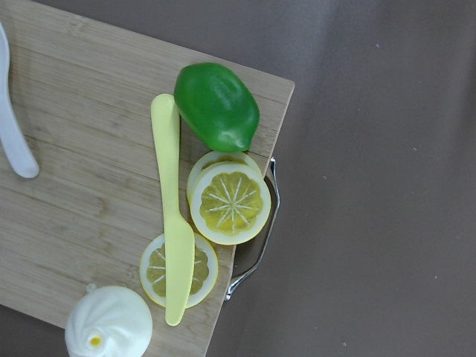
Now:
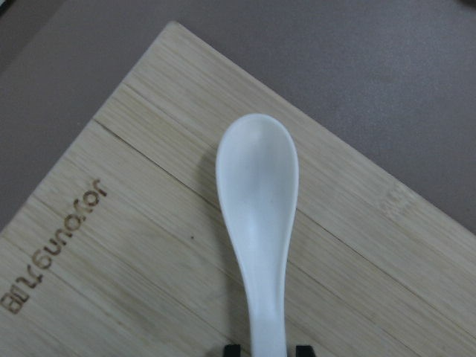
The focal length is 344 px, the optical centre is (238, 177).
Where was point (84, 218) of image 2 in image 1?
out of view
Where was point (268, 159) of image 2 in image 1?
out of view
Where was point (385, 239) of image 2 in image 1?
[73, 47]
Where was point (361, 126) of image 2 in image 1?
out of view
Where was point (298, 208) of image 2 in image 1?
[21, 47]
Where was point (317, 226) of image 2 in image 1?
[34, 53]
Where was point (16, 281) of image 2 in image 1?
out of view
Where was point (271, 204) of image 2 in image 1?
out of view
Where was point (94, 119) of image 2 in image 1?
out of view
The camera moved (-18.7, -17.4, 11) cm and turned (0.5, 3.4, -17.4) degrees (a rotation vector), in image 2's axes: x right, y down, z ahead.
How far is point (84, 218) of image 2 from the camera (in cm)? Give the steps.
Match in image 1: out of view, so can't triangulate
Estimated depth ≈ 16.2 cm
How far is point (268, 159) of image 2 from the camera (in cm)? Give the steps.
Match in image 1: out of view, so can't triangulate
Estimated depth ≈ 15.9 cm
